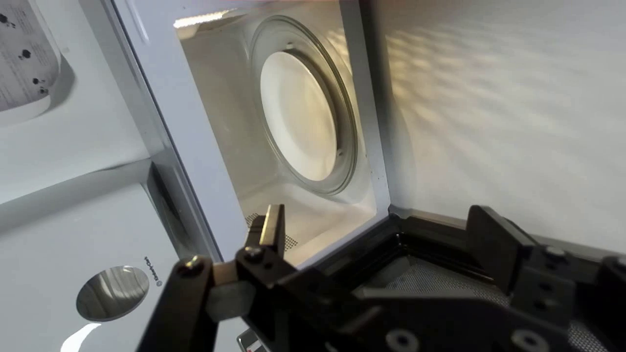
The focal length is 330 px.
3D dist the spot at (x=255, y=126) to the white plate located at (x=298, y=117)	0.146 meters
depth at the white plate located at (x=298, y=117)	0.502 meters
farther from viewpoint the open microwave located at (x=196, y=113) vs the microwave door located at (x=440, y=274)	the microwave door
